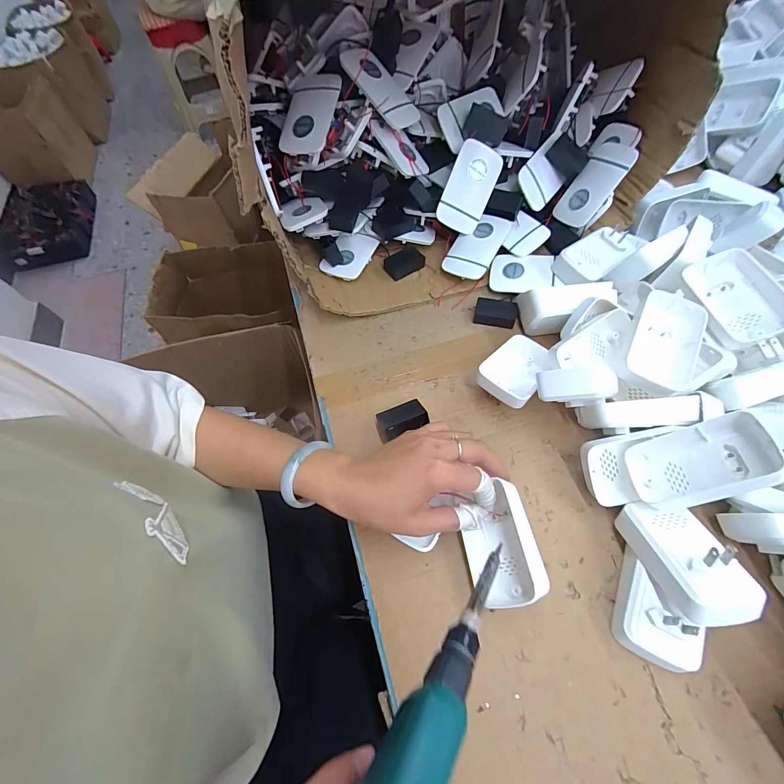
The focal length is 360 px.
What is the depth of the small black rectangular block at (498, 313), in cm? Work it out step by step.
Opposite edges: (474, 309), (518, 316)
Actual size ≈ 5.5 cm
Apparent size = √((518 − 474)² + (316 − 309)²) = 45 px
Depth = focal length × actual size / apparent size = 360 × 5.5 / 45 = 44.0 cm
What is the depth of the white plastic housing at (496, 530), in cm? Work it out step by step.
Opposite edges: (493, 477), (537, 601)
Actual size ≈ 11.1 cm
Apparent size = √((537 − 493)² + (601 − 477)²) = 132 px
Depth = focal length × actual size / apparent size = 360 × 11.1 / 132 = 30.3 cm
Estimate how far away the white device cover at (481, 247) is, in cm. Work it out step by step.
Opposite edges: (493, 216), (458, 277)
Actual size ≈ 9.1 cm
Apparent size = √((493 − 458)² + (277 − 216)²) = 70 px
Depth = focal length × actual size / apparent size = 360 × 9.1 / 70 = 46.8 cm
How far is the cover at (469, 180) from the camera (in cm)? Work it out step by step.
Opposite edges: (487, 145), (450, 229)
Actual size ≈ 11.4 cm
Apparent size = √((487 − 450)² + (229 − 145)²) = 92 px
Depth = focal length × actual size / apparent size = 360 × 11.4 / 92 = 44.6 cm
